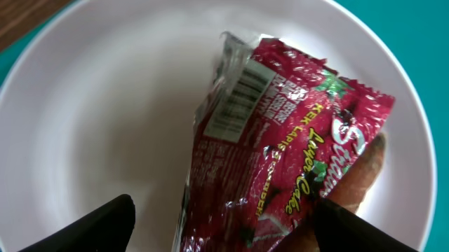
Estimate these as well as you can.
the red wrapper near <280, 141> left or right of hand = right
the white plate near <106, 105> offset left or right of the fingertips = left: 0.056 metres
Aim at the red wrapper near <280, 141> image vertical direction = up
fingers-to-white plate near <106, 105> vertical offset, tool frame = up: 0.034 metres
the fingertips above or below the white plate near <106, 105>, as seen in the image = below
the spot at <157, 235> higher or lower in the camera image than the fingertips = lower
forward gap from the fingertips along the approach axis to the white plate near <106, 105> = 0.030 metres
